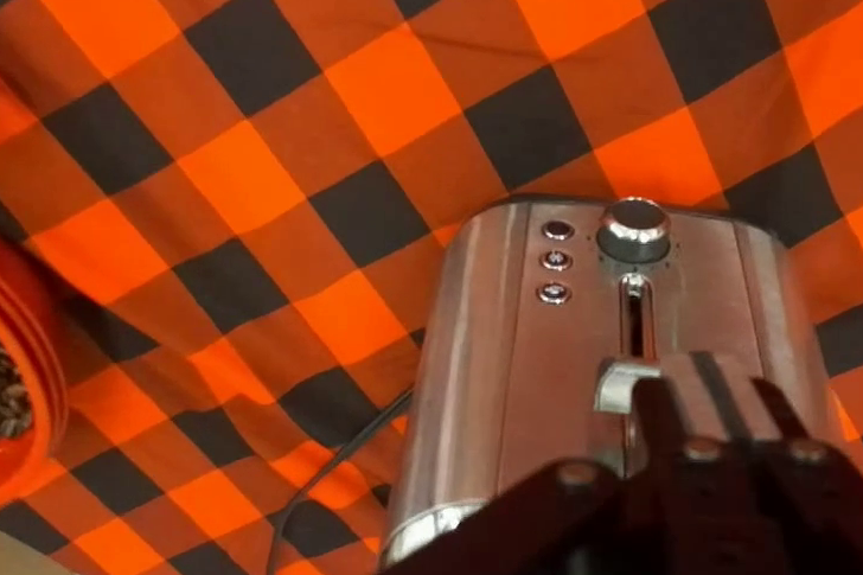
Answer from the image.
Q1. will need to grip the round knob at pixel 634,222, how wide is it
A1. 2.5 centimetres

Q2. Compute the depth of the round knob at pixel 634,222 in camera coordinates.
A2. 33.1 centimetres

